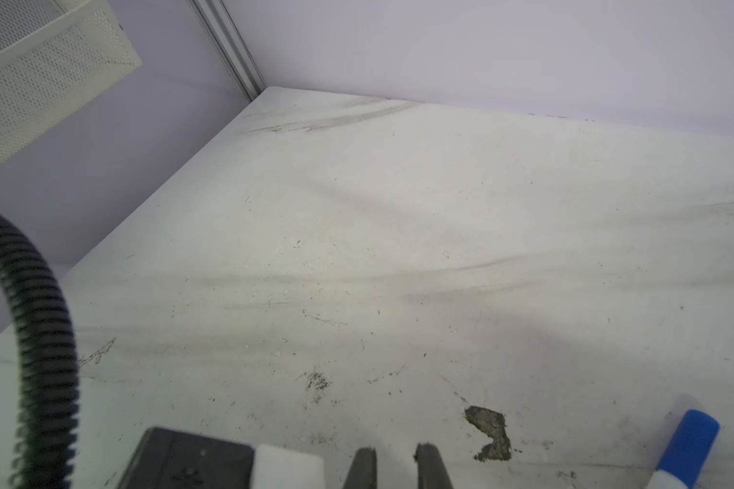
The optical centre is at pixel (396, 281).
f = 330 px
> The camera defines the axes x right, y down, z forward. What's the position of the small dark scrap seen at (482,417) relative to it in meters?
[0.053, 0.078, 0.195]
